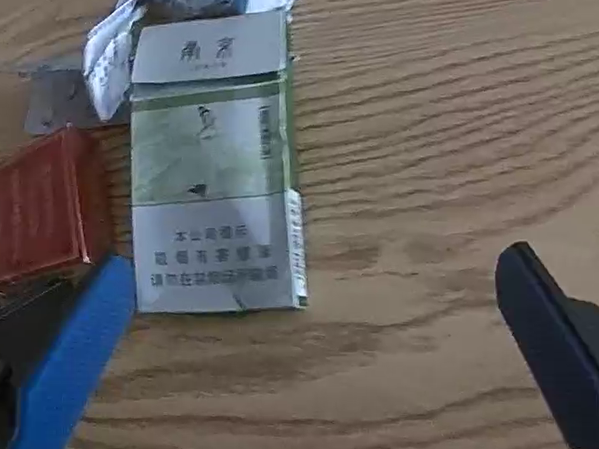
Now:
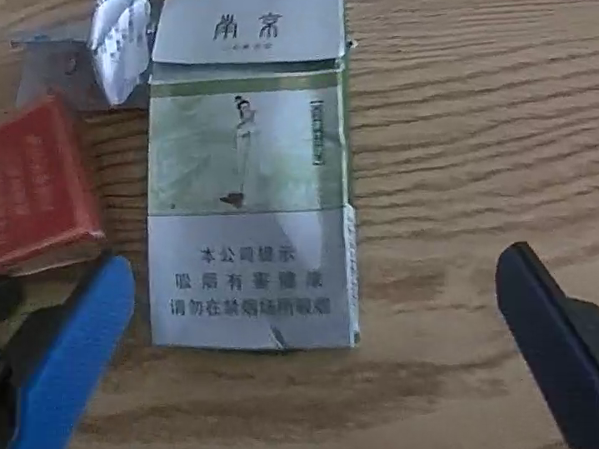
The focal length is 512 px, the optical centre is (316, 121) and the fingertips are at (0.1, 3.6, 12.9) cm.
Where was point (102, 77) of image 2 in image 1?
[93, 98]
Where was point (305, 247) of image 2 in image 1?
[256, 225]
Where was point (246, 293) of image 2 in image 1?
[211, 266]
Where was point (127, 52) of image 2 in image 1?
[113, 76]
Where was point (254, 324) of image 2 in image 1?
[218, 291]
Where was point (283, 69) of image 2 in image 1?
[237, 82]
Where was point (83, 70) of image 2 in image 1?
[81, 94]
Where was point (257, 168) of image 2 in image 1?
[217, 164]
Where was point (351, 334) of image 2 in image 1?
[295, 296]
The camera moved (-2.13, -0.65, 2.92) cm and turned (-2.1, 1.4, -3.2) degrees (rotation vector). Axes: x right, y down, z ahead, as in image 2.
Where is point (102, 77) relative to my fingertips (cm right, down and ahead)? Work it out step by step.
Same point in image 1: (93, 98)
Lens distortion: too large to triangulate
Estimated depth ≈ 14.6 cm
Right of the camera ≈ -6.6 cm
Down from the camera ≈ -1.3 cm
Offset = (right, down, depth) - fingertips = (-6.6, -1.3, 14.6) - (0.1, 3.6, 12.9) = (-6.7, -4.9, 1.7) cm
Would closing now pinch that exact spot? no
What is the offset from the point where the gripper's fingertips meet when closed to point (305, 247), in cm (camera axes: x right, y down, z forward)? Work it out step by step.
Same point in image 1: (256, 225)
Lens distortion: small
Corrected for the turn = (256, 225) rotated by (2.1, -1.4, 3.2) degrees = (239, 202)
Shift in x = 239 - 305 = -66 px
Pixels from centre = 239 - 316 = -77 px
Depth = (focal length · move right - pixels from centre · move ahead) / shift = (512 · (-2.13) - (-77) · 2.92) / (-66) = (-1090.56 - (-224.84)) / (-66) = -865.72 / (-66) = 13.1 cm
Right of the camera = (x - centre x) · depth / focal length = (305 - 316) · 13.1 / 512 = -0.3 cm
Down from the camera = (y - centre y) · depth / focal length = (247 - 121) · 13.1 / 512 = 3.2 cm
Offset = (right, down, depth) - fingertips = (-0.3, 3.2, 13.1) - (0.1, 3.6, 12.9) = (-0.4, -0.4, 0.2) cm
Would closing now pinch that exact spot? yes
